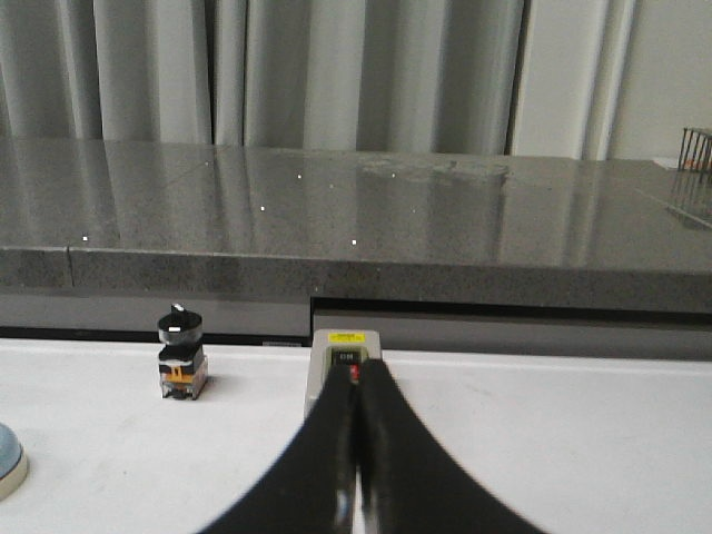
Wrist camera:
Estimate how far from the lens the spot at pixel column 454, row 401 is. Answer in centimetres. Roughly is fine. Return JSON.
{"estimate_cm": 47}

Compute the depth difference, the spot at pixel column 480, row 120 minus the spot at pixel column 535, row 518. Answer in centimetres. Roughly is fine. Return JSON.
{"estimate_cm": 73}

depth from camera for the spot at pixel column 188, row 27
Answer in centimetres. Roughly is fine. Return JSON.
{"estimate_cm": 98}

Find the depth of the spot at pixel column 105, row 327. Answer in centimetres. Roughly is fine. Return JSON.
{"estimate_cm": 55}

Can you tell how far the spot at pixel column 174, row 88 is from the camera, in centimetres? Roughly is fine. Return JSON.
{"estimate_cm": 103}

